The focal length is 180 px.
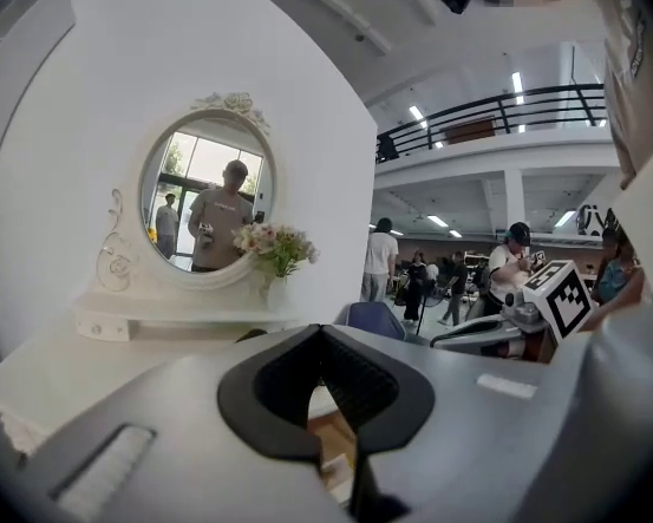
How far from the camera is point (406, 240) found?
541.1 cm

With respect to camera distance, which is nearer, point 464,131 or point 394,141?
point 464,131

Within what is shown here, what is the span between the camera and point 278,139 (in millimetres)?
572

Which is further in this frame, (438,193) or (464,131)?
(438,193)

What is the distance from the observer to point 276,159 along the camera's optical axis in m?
0.586

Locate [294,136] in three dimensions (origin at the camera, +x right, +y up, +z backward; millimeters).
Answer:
(-127, 513, -619)

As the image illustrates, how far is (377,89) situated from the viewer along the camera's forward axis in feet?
10.703

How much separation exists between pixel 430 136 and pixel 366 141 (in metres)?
2.603

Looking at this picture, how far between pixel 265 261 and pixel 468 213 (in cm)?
542.4

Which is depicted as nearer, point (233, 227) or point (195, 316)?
point (195, 316)

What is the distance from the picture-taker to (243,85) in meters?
0.434

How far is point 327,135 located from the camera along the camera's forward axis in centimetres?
74.2

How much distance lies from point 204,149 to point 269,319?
0.606 m

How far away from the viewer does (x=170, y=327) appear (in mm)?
437

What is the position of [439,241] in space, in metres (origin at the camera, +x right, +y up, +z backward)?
(3.685, 0.590, -5.254)

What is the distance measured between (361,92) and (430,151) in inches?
115.04

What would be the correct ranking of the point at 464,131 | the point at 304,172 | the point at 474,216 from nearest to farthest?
1. the point at 304,172
2. the point at 464,131
3. the point at 474,216

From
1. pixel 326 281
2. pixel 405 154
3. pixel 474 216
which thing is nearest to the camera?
pixel 326 281

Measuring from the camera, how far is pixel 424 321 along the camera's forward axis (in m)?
3.695

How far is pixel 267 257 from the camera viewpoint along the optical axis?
522mm

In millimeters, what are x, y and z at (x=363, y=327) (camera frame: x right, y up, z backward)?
(196, -356, -929)

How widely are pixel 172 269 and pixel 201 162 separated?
1.191ft

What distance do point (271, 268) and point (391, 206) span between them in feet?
14.789
